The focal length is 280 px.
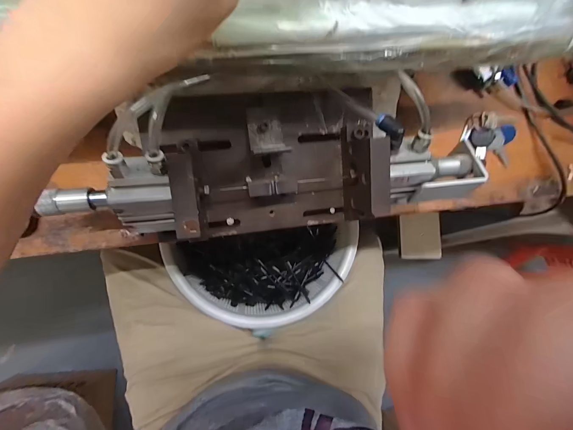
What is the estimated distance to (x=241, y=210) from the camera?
1.047ft

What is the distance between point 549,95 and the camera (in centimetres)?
43.1

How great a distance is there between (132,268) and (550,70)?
735mm

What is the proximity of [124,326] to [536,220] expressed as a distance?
111.1cm

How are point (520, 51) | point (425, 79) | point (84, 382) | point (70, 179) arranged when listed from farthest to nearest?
point (84, 382) → point (425, 79) → point (70, 179) → point (520, 51)

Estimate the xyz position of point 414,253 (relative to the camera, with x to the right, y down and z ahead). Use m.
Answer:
(0.427, 0.130, 0.949)

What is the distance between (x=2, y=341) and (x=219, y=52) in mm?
1305

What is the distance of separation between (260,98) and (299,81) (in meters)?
0.050

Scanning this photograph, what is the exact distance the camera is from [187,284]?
0.488 m

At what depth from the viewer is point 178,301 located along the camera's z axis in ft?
1.521

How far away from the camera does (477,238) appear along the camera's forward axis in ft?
3.556

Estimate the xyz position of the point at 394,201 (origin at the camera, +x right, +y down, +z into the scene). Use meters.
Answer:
(0.117, -0.015, 0.306)

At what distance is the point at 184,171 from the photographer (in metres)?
0.229

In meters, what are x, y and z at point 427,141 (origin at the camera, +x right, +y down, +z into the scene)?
(0.135, -0.070, 0.272)

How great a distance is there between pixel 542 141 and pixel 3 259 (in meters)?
0.603

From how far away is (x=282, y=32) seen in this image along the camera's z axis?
20.9 cm

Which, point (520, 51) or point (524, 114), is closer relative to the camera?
point (520, 51)

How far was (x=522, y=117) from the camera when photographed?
0.411 meters

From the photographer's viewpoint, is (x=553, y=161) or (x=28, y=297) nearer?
(x=553, y=161)

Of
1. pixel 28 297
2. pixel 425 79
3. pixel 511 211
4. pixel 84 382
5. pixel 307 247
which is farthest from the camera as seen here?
pixel 28 297

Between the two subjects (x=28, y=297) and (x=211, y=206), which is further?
(x=28, y=297)

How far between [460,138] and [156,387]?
0.573 m

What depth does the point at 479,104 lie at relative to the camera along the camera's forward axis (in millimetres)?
403
